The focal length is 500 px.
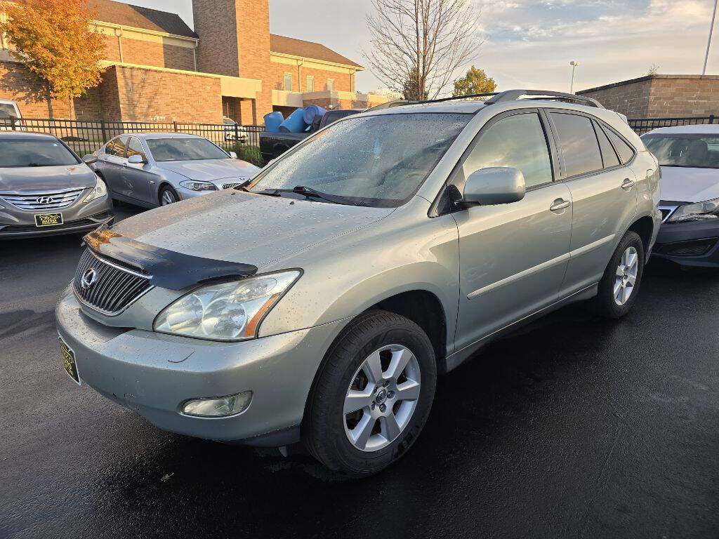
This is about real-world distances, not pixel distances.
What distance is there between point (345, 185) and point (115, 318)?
1409mm

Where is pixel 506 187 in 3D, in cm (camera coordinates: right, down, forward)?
(74, -41, 253)

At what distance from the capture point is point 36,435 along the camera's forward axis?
274 centimetres

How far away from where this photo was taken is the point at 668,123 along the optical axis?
15391mm

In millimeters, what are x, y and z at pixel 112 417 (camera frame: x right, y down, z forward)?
(-1434, 859, 2914)

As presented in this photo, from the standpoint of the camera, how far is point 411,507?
7.27 feet

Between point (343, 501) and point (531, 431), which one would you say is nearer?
point (343, 501)

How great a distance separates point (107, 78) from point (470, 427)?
3046cm

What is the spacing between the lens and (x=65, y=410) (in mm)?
2990

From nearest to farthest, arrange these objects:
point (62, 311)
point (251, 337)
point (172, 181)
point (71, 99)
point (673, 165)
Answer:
point (251, 337) → point (62, 311) → point (673, 165) → point (172, 181) → point (71, 99)

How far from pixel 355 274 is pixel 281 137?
12918mm

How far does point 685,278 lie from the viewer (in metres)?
5.64

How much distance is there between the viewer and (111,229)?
2730mm

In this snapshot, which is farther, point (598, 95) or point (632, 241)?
point (598, 95)

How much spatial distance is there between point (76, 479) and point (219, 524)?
81 centimetres

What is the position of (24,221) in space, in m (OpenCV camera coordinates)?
(-4.19, -0.60, 6.26)

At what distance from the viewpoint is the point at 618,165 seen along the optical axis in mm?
3967

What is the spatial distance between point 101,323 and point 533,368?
2729 mm

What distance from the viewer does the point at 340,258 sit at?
7.05 feet

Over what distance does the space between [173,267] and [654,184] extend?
4.05 metres

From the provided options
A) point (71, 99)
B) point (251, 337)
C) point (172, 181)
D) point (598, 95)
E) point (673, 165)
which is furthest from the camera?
point (71, 99)

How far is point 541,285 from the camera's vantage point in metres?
3.26

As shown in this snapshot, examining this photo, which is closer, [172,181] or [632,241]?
[632,241]
